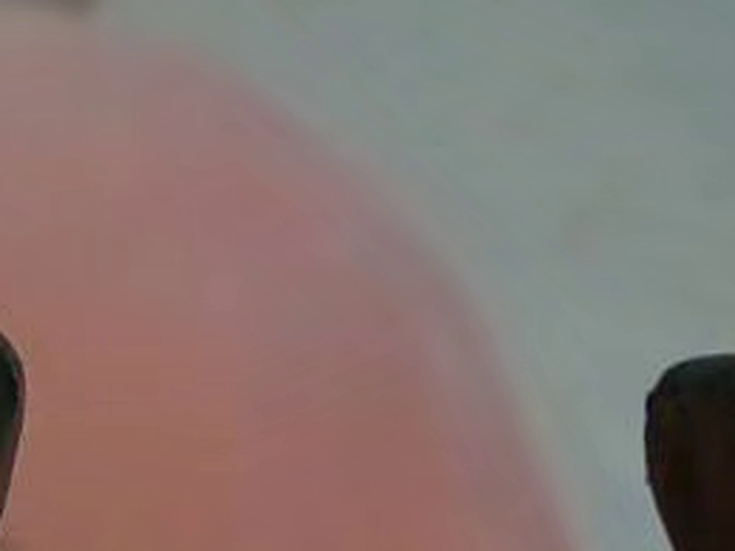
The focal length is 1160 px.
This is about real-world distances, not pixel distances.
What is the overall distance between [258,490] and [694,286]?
0.402 meters

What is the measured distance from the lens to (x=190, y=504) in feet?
0.576

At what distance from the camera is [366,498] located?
0.205 metres

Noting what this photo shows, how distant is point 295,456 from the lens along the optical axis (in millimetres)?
198

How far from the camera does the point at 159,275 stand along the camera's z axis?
0.213 m

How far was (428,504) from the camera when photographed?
0.219 meters

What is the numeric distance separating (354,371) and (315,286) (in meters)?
0.023

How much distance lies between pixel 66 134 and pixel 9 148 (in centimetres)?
1.8

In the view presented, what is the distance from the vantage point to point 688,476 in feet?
0.337

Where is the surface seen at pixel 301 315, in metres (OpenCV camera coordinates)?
(-0.014, 0.008, 0.229)

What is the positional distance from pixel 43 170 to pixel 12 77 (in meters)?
0.046

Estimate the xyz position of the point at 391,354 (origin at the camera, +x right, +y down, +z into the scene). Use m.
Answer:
(0.005, 0.017, 0.246)

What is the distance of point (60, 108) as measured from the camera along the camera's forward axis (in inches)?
10.02

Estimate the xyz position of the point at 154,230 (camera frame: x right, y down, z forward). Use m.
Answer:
(-0.043, -0.009, 0.225)

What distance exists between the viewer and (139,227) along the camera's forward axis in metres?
0.224

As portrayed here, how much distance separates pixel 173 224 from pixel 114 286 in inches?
1.17

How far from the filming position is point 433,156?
629mm

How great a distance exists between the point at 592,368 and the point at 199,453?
31.8 centimetres
